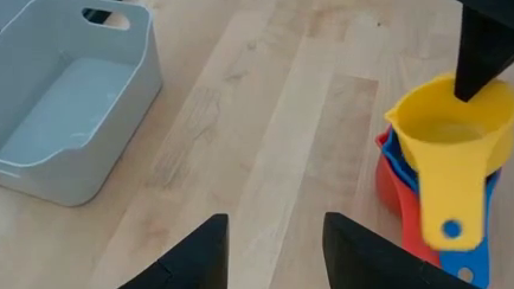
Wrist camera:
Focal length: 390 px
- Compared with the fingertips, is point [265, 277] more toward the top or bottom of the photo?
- Bottom
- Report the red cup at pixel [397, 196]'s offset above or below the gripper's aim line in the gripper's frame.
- 64 mm down
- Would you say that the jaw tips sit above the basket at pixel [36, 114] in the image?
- No
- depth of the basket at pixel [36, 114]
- 411 mm
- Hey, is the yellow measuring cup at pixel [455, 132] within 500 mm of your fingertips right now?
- Yes
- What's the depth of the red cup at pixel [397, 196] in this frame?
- 295 mm
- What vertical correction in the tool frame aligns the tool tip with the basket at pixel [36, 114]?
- 29 mm down
